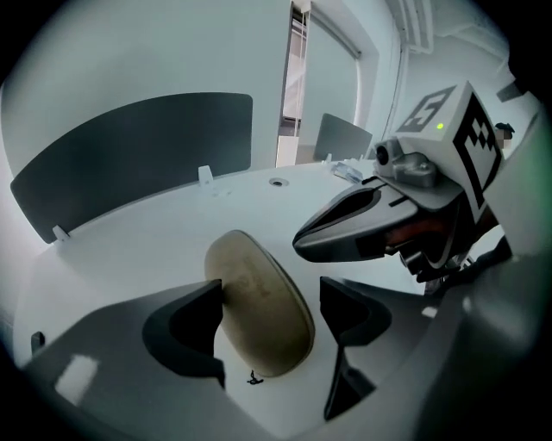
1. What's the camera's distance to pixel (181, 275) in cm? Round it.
Approximately 16 cm
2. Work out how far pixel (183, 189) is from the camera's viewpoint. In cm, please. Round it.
Approximately 34 cm
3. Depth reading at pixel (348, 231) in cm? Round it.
Approximately 9 cm
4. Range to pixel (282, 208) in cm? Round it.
Approximately 31 cm
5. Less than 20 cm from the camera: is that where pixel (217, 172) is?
No
